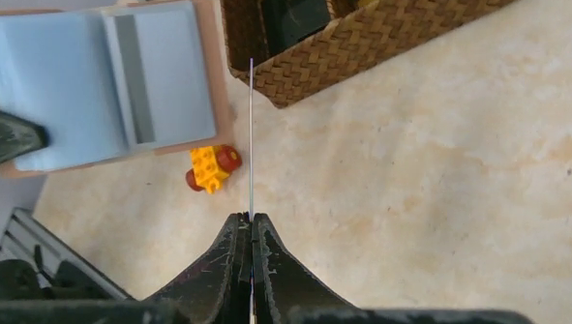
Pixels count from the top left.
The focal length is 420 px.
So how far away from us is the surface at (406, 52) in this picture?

38.9 centimetres

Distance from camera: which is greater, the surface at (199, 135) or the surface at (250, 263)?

the surface at (199, 135)

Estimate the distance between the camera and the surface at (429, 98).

36.6 centimetres

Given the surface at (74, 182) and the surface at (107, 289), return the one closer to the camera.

the surface at (107, 289)

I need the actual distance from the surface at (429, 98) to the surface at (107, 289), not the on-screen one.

43.4 centimetres

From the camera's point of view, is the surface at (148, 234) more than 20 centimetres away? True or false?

true

